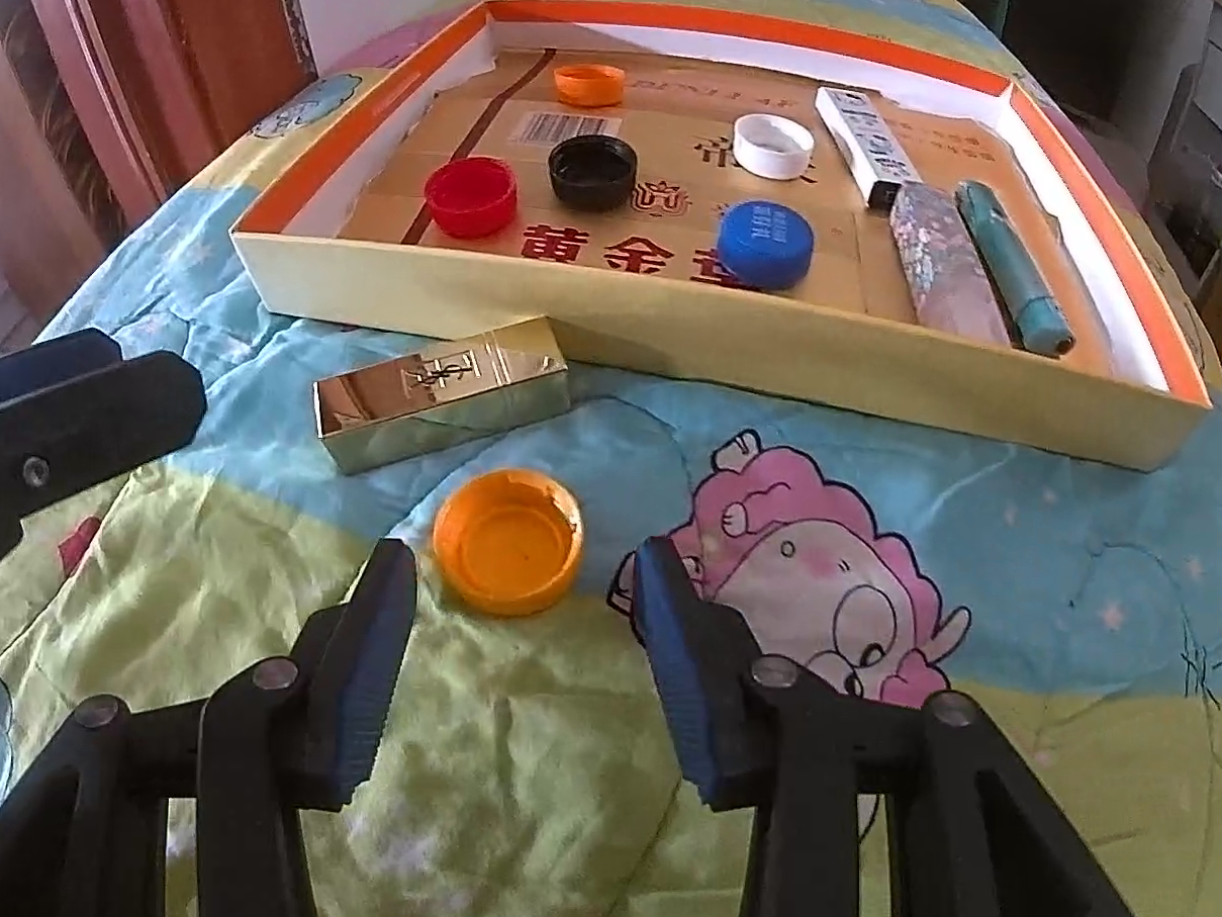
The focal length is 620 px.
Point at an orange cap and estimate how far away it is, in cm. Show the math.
Location: (506, 542)
Edge pixels: (494, 617), (516, 469)
Span in the image = √((516 − 494)² + (617 − 469)²) = 150 px
Physical span ≈ 3.2 cm
Depth = focal length × physical span / span in the image = 620 × 3.2 / 150 = 13.2 cm
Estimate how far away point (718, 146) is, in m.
0.22
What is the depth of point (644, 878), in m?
0.09
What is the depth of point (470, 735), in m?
0.11
